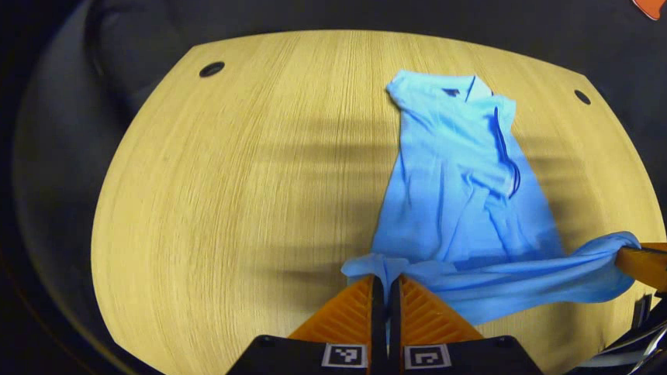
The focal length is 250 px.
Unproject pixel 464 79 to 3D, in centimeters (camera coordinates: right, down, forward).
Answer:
(22.4, -22.0, 35.5)

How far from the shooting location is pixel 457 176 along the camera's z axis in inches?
10.44

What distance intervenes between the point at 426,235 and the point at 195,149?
1.138ft

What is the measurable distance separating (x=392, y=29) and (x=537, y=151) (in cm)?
40.4

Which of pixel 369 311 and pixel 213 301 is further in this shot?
pixel 213 301

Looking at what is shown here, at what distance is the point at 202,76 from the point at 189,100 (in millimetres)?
85

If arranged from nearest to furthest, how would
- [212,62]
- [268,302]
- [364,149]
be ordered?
[268,302] < [364,149] < [212,62]

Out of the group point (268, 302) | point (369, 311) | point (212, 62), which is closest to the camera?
point (369, 311)

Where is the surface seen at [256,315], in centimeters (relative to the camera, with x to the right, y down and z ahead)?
(-8.9, 15.0, 22.0)

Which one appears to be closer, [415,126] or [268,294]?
[268,294]

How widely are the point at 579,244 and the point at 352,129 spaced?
1.224ft

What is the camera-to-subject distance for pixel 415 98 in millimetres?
338

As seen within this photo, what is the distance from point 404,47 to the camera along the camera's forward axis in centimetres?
42.6

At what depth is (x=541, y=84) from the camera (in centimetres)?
35.9

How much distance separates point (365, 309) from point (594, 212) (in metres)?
0.390

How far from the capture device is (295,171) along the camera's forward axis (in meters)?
0.304

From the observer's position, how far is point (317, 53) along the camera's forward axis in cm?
43.7

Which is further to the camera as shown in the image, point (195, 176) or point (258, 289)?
point (195, 176)

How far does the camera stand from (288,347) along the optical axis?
73 millimetres

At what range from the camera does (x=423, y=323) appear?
0.091 meters

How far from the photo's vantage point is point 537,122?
309 mm

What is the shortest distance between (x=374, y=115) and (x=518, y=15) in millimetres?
440

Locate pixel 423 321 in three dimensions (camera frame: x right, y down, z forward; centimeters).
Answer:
(3.7, 7.1, 9.3)
